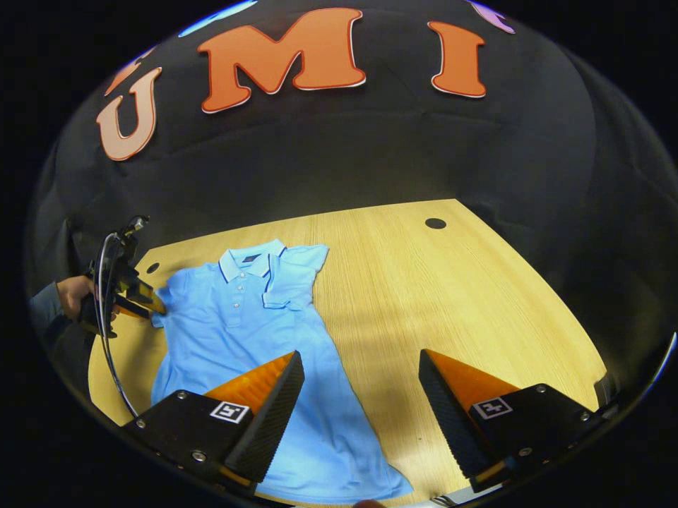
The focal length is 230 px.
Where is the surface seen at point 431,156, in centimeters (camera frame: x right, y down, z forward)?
(22.7, -28.1, 49.0)

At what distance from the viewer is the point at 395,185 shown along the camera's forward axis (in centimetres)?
56.1

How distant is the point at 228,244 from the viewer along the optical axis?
1.825 ft

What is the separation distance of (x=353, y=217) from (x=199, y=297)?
423mm

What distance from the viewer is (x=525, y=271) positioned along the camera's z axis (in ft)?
1.047

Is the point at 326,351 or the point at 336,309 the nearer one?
the point at 326,351

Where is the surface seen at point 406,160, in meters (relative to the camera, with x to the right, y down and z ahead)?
(0.163, -0.265, 0.501)

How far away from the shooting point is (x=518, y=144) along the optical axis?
0.391 meters

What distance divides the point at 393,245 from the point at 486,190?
374mm

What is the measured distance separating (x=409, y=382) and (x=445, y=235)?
360 millimetres

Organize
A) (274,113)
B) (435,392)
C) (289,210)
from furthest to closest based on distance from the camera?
(289,210)
(274,113)
(435,392)

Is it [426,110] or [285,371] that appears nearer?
[285,371]

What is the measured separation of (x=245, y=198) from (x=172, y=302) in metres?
0.345

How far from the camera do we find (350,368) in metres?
0.243

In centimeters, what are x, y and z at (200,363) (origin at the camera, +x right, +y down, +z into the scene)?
(-20.7, 17.7, 25.0)

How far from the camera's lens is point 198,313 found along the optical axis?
34.8 centimetres

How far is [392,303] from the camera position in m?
0.325

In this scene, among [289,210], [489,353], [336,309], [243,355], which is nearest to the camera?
[489,353]

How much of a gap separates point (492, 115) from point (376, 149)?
13.56 inches

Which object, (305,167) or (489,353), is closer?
(489,353)

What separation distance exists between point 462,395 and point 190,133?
64.4cm

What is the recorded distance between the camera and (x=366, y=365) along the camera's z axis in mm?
244

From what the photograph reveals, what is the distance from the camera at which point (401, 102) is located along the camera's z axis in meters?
0.378
